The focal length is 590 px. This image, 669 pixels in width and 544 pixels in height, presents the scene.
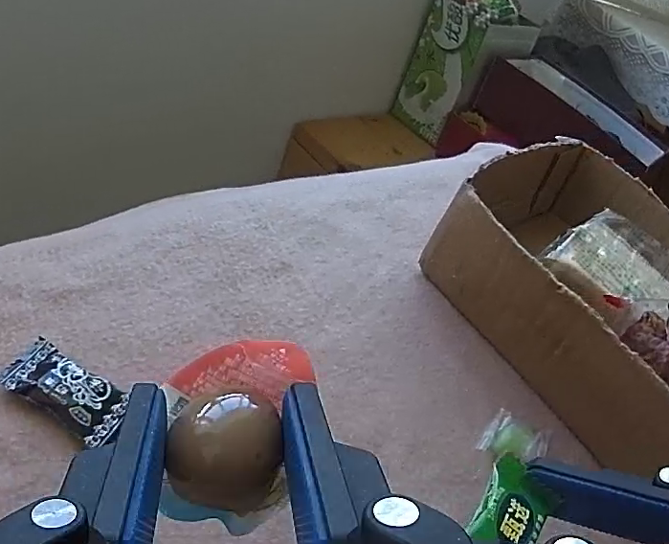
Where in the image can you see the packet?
[508,494]

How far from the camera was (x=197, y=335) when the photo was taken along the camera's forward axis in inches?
9.65

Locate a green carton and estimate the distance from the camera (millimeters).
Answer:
(456, 44), 894 millimeters

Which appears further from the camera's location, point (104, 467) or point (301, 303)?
point (301, 303)

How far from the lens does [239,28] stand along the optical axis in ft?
2.303

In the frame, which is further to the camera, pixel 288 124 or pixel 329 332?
pixel 288 124

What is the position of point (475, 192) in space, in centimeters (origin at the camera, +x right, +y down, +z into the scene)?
(6.9, -3.7, 27.8)

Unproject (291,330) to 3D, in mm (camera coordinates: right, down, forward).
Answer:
(-19, 26, 263)

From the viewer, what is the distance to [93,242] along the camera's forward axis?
26.3 centimetres

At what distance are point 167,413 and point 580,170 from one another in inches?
14.09

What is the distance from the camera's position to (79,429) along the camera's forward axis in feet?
0.625

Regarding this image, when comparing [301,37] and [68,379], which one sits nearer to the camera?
[68,379]

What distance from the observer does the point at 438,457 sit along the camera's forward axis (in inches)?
9.42

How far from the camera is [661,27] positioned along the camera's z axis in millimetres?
1338

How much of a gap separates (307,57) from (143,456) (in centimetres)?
80.0

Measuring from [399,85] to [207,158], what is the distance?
384 millimetres

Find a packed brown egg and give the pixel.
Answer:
(225,446)

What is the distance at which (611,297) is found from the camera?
30.0 centimetres

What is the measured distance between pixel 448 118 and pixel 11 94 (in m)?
0.676

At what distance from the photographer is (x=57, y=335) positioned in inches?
8.66
